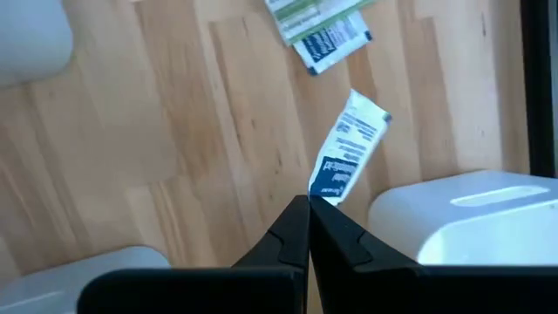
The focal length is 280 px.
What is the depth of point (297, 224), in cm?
7.8
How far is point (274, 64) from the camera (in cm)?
20.3
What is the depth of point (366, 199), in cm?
24.0
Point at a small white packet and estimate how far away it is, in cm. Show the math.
Position in the image: (330, 44)
Edges: (303, 60), (366, 25)
Size in pixels = √((366 - 303)² + (60 - 25)²) = 72 px
True size ≈ 5.4 cm
Depth = focal length · true size / size in pixels = 280 · 5.4 / 72 = 21.0 cm
